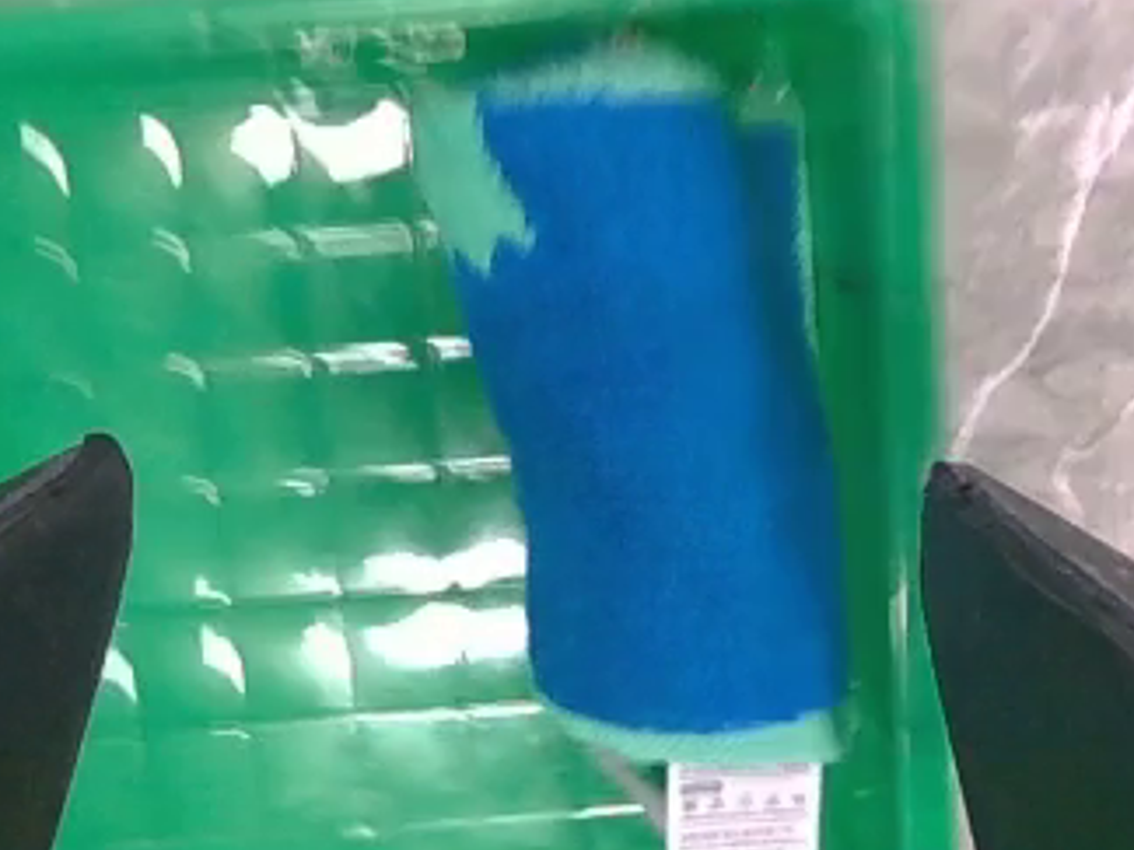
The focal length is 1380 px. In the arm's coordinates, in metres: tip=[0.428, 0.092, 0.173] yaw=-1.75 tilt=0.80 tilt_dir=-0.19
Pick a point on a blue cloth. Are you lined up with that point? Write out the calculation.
Blue cloth: at (638, 334)
Where the gripper would land if it went straight down: (542, 369)
Error right in the image ≈ 0.018 m
Error up in the image ≈ 0.007 m
Image right, in the arm's axes = (cos(yaw), sin(yaw)) = (cos(-1.75), sin(-1.75)) = (-0.178, -0.984)
Image up, in the arm's axes = (-sin(yaw), cos(yaw)) = (0.984, -0.178)
Move = error right * image right + error up * image up = 0.018 * (-0.178, -0.984) + 0.007 * (0.984, -0.178) = (0.004, -0.019) m
New position = tip + move = (0.428, 0.092) + (0.004, -0.019) = (0.432, 0.073) m
Length of the move = sqrt(0.004^2 + (-0.019)^2) = 0.019 m
Lined up (within 0.02 m)? 0.019 < 0.02, so yes
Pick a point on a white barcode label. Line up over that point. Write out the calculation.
White barcode label: at (740, 823)
Where the gripper would land if it went straight down: (542, 369)
Error right in the image ≈ 0.039 m
Error up in the image ≈ -0.088 m
Image right, in the arm's axes = (cos(yaw), sin(yaw)) = (cos(-1.75), sin(-1.75)) = (-0.178, -0.984)
Image up, in the arm's axes = (-sin(yaw), cos(yaw)) = (0.984, -0.178)
Move = error right * image right + error up * image up = 0.039 * (-0.178, -0.984) + (-0.088) * (0.984, -0.178) = (-0.094, -0.023) m
New position = tip + move = (0.428, 0.092) + (-0.094, -0.023) = (0.334, 0.069) m
Length of the move = sqrt((-0.094)^2 + (-0.023)^2) = 0.097 m
Lined up to begin with (within 0.02 m)? 0.097 >= 0.02, so no
